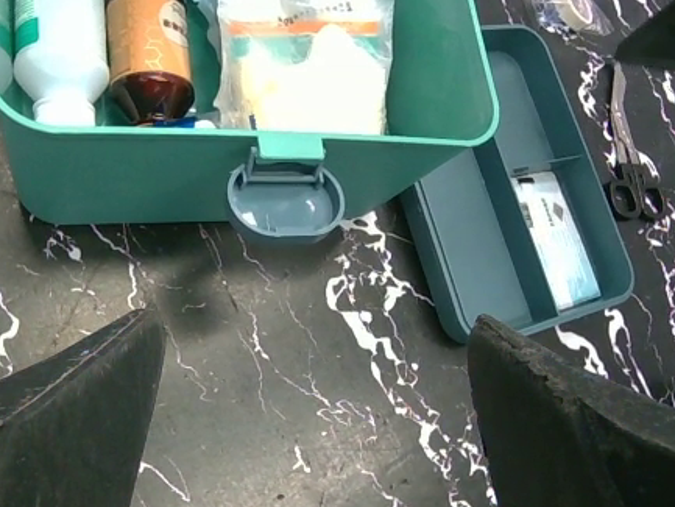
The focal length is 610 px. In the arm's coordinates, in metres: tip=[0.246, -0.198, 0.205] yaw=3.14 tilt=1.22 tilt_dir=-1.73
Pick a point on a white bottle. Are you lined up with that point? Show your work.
White bottle: pixel (61, 67)
Spot straight below the gripper: (170, 393)
Gap right in the image ≈ -0.073 m
Gap up in the image ≈ 0.148 m
Image right, in the arm's axes = (cos(yaw), sin(yaw)) = (cos(3.14), sin(3.14)) = (-1.000, 0.002)
Image up, in the arm's axes = (-sin(yaw), cos(yaw)) = (-0.002, -1.000)
Move = gap right × image right + gap up × image up = -0.073 × (-1.000, 0.002) + 0.148 × (-0.002, -1.000) = (0.073, -0.148) m
New position = tip + move = (0.246, -0.198) + (0.073, -0.148) = (0.319, -0.346) m
Distance to move = √(0.073² + (-0.148)²) = 0.165 m
Lined up (within 0.02 m)? 0.165 ≥ 0.02, so no
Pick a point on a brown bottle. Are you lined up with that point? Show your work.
Brown bottle: pixel (151, 89)
Spot straight below the gripper: (170, 393)
Gap right in the image ≈ -0.029 m
Gap up in the image ≈ 0.147 m
Image right, in the arm's axes = (cos(yaw), sin(yaw)) = (cos(3.14), sin(3.14)) = (-1.000, 0.002)
Image up, in the arm's axes = (-sin(yaw), cos(yaw)) = (-0.002, -1.000)
Move = gap right × image right + gap up × image up = -0.029 × (-1.000, 0.002) + 0.147 × (-0.002, -1.000) = (0.029, -0.147) m
New position = tip + move = (0.246, -0.198) + (0.029, -0.147) = (0.275, -0.345) m
Distance to move = √(0.029² + (-0.147)²) = 0.150 m
Lined up (within 0.02 m)? 0.150 ≥ 0.02, so no
